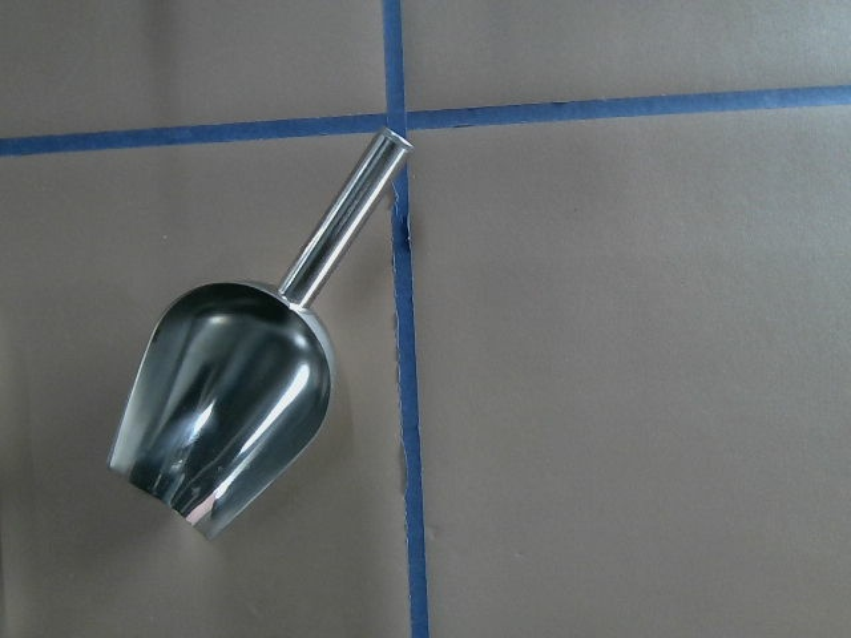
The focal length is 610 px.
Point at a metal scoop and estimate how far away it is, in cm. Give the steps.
Pixel: (226, 398)
Endpoints: (153, 495), (405, 140)
Apparent span = sqrt((405 - 153)^2 + (495 - 140)^2) = 435 px
Actual span: about 22.7 cm
Distance = focal length * actual span / apparent span = 610 * 22.7 / 435 = 31.8 cm
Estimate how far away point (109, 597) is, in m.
0.35
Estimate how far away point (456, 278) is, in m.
0.34
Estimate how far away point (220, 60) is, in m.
0.34
